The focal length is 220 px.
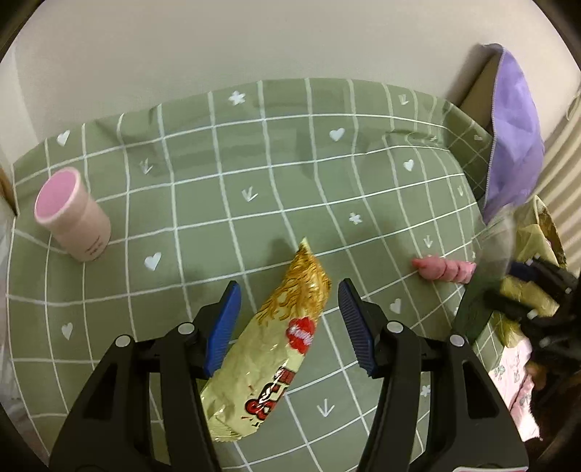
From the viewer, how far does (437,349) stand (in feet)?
0.21

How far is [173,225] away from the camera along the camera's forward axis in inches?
6.64

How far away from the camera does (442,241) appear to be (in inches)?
9.44

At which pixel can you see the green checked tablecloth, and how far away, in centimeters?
[254,174], 21.1 centimeters

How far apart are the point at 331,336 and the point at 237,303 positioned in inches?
3.49

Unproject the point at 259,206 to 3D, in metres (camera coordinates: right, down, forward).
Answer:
(-0.026, -0.024, 0.200)

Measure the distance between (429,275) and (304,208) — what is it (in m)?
0.15

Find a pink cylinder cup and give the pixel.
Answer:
(73, 218)

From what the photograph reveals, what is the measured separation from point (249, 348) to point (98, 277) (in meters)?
0.13

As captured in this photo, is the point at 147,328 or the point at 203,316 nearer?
the point at 203,316

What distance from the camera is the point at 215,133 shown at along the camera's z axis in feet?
0.60

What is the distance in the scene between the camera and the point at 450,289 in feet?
0.69

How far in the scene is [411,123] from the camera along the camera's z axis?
22.4cm

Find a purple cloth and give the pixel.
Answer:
(512,138)

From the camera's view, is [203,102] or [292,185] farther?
[292,185]

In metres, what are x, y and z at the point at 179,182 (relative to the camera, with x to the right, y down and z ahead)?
(-0.102, -0.047, 0.189)

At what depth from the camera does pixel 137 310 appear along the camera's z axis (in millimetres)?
128

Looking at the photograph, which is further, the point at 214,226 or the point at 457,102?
the point at 457,102

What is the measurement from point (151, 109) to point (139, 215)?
98mm

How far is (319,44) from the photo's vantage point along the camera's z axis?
6.30 inches

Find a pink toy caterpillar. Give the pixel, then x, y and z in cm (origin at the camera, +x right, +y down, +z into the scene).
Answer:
(443,269), at (16.2, 3.8, 18.9)

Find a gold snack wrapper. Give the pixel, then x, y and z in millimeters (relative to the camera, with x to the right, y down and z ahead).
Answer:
[276, 349], at (-7, 68, 118)
